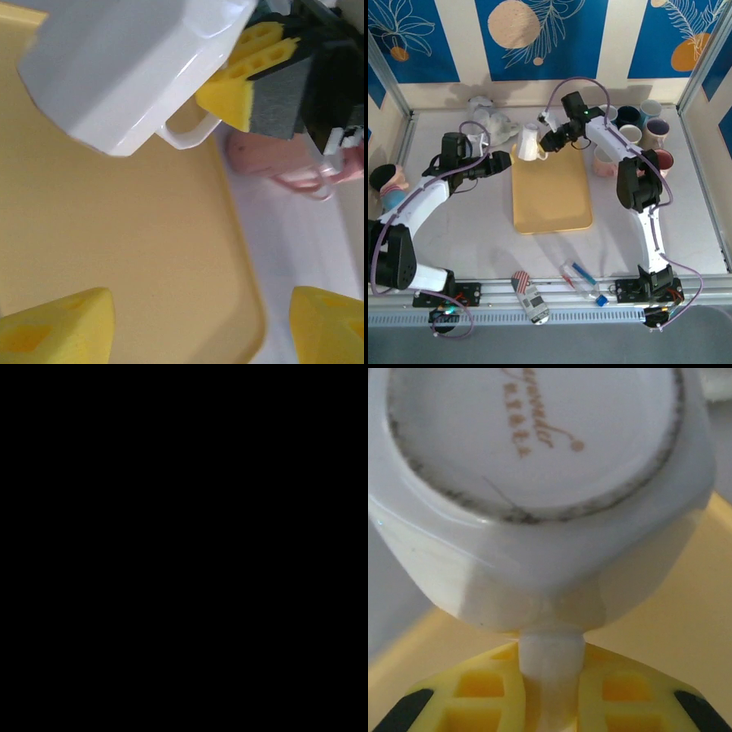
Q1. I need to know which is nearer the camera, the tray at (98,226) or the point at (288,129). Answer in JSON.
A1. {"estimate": "point at (288,129)"}

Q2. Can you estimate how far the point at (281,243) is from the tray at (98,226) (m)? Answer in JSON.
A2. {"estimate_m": 0.315}

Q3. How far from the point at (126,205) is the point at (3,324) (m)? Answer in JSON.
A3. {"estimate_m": 0.225}

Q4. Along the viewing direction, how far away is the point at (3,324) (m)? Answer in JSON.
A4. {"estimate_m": 0.071}

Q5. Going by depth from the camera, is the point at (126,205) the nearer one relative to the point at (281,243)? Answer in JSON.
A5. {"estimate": true}

